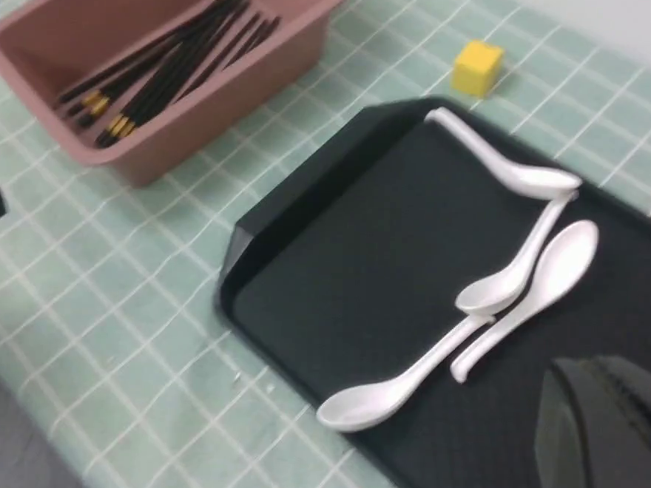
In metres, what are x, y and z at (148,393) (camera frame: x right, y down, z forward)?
(-0.143, 0.121, 0.540)

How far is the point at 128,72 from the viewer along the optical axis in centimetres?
70.0

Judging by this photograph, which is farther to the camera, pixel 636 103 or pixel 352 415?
pixel 636 103

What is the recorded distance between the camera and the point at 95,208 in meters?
0.637

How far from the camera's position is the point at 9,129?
0.700 metres

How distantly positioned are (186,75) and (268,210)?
214mm

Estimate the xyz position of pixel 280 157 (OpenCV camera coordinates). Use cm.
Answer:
(-4.3, -8.4, 64.4)

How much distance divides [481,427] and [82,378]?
321mm

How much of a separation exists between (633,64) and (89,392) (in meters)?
0.576

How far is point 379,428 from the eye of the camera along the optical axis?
1.656 ft

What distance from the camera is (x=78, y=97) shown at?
69.9 centimetres

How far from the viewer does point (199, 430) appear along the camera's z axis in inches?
20.51

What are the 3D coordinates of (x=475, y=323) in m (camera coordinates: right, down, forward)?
(0.117, 0.062, 0.527)

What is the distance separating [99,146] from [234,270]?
0.690 ft

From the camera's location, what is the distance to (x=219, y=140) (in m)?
0.660

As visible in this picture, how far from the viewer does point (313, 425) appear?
0.514m

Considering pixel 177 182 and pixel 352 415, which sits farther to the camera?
pixel 177 182

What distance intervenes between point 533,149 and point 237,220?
27.3 centimetres

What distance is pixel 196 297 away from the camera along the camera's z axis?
0.578 meters

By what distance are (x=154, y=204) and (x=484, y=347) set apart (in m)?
0.328
